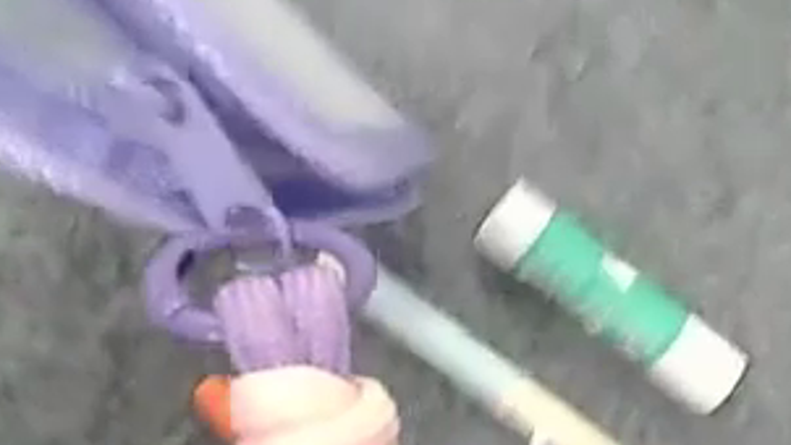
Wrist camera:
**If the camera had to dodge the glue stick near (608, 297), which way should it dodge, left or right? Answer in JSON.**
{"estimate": "left"}

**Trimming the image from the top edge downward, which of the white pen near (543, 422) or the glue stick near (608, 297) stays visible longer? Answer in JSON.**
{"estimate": "the white pen"}

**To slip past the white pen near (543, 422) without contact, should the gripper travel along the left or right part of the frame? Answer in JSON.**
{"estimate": "left"}

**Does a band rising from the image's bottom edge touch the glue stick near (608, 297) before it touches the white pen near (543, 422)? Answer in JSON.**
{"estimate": "no"}

